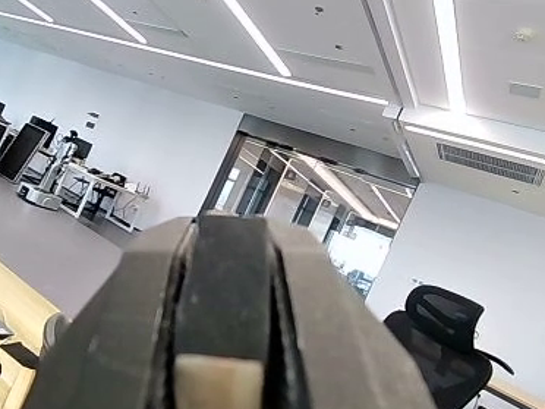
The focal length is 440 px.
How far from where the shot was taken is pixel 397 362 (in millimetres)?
60

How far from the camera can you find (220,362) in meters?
0.059

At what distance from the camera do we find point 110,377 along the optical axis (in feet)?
0.177

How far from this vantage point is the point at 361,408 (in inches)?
2.01

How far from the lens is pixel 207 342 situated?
61mm

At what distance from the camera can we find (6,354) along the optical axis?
27.68 inches

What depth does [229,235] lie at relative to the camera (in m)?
0.076

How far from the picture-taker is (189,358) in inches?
2.31
